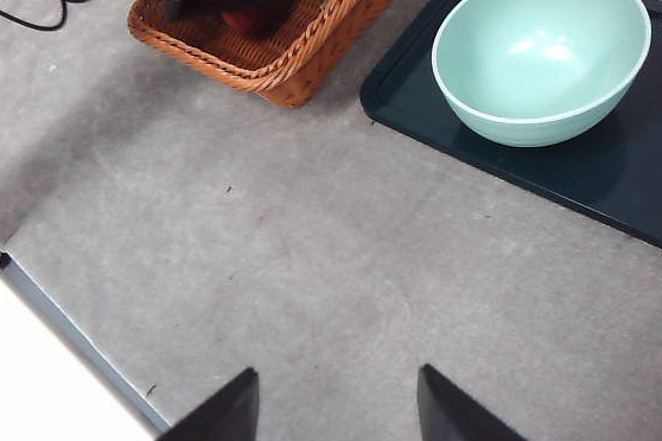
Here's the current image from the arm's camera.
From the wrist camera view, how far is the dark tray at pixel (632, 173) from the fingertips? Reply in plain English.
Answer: About 10.8 inches straight-line.
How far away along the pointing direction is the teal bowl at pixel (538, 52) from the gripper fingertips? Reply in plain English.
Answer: About 11.5 inches, forward only.
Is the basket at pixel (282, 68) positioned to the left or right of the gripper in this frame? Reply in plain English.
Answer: Should be left.
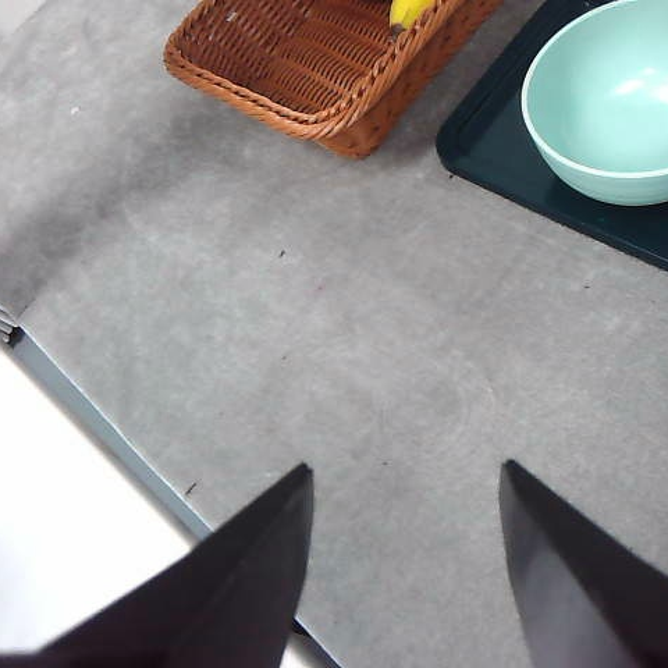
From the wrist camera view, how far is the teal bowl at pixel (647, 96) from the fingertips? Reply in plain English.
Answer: About 13.0 inches straight-line.
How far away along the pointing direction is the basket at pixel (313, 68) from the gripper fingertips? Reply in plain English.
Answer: About 16.1 inches, forward only.
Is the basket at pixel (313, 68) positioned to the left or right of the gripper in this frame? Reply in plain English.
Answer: Should be left.
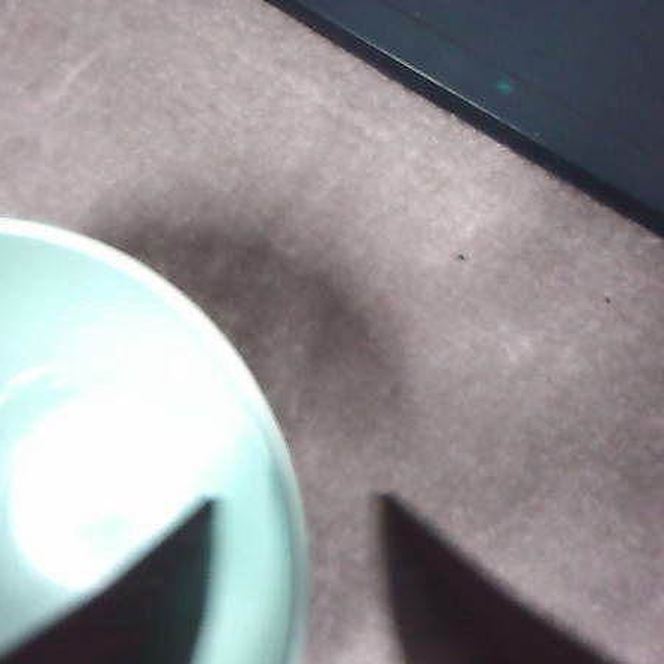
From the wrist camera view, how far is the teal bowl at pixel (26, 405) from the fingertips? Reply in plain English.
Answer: About 2.9 inches straight-line.
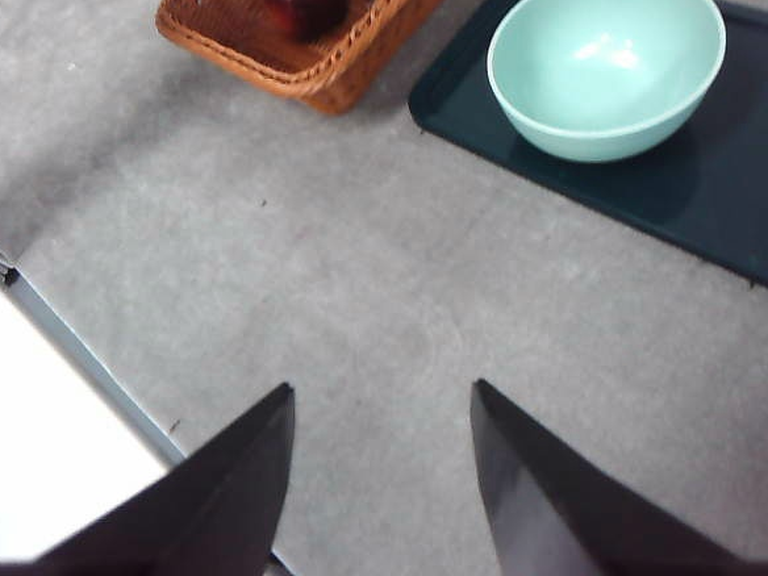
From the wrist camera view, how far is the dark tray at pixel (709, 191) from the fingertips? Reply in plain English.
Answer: About 10.9 inches straight-line.
